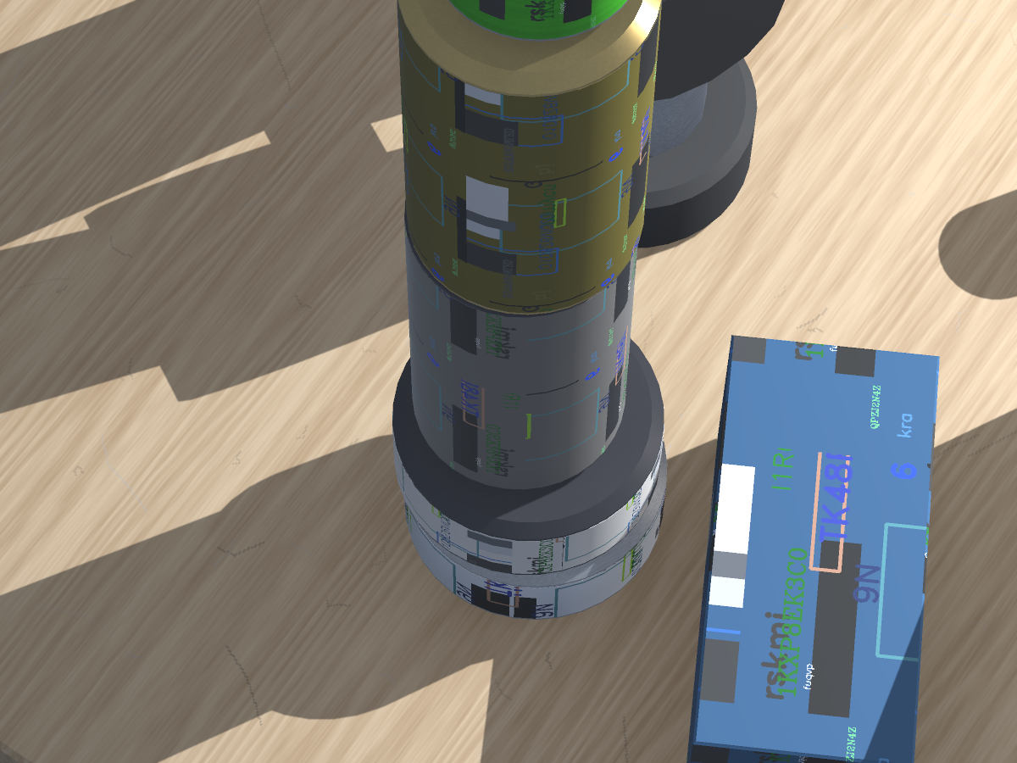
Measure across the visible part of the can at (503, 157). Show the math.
Real span ≈ 6.4 cm
Endpoints: (403, 157), (648, 157)
Span in the image = 648 - 403 = 245 px
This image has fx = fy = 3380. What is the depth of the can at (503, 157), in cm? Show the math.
Distance = focal length × real span / span in the image = 3380 × 6.4 / 245 = 88.3 cm
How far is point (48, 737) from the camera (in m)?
1.077
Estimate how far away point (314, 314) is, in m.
1.146
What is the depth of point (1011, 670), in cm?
108.9
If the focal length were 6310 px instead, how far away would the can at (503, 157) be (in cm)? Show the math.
Distance = focal length × real span / span in the image = 6310 × 6.4 / 245 = 164.8 cm
